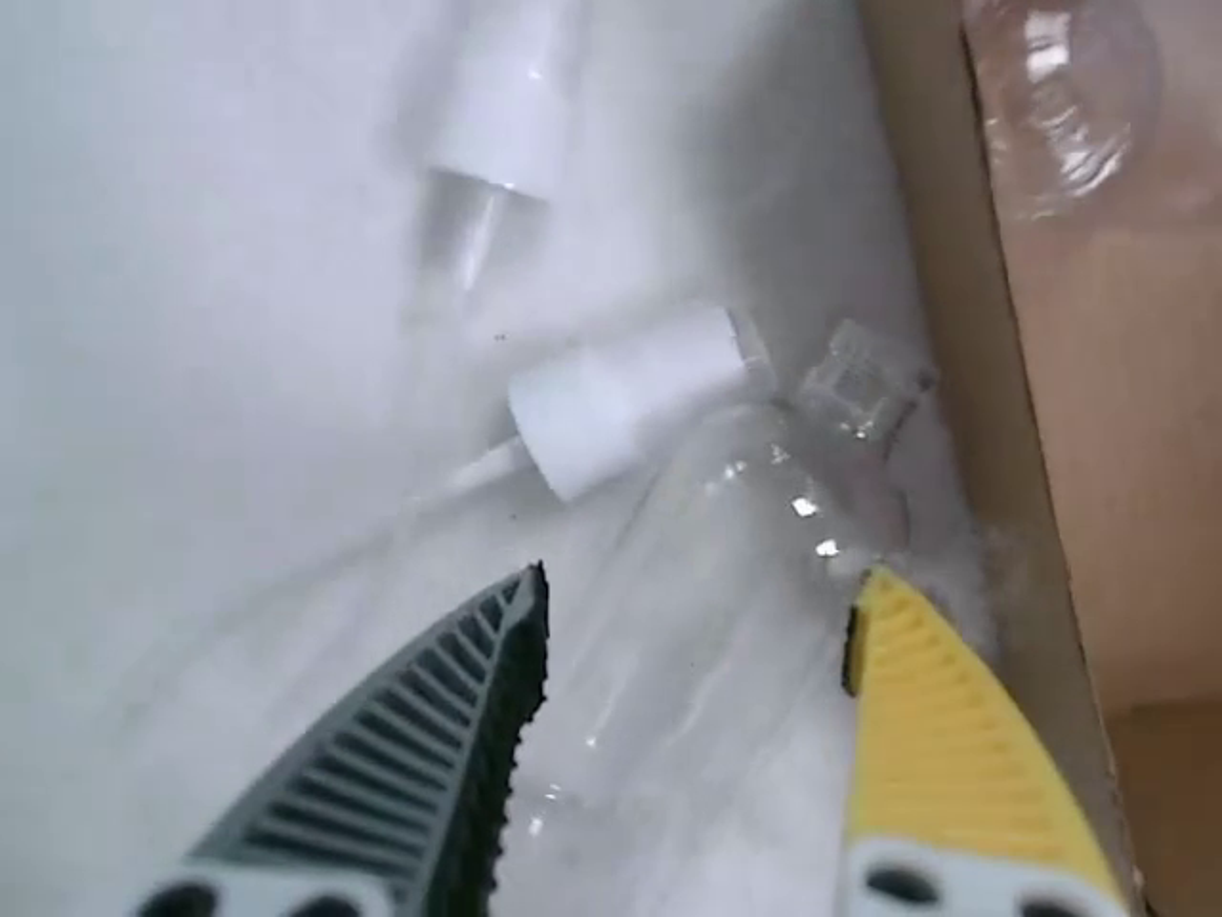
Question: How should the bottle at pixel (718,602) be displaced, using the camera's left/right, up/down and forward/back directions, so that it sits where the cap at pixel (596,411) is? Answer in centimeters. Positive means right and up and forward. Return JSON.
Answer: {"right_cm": -2.4, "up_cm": 3.8, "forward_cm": -0.6}

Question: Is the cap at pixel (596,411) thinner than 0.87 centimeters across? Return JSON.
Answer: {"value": false}

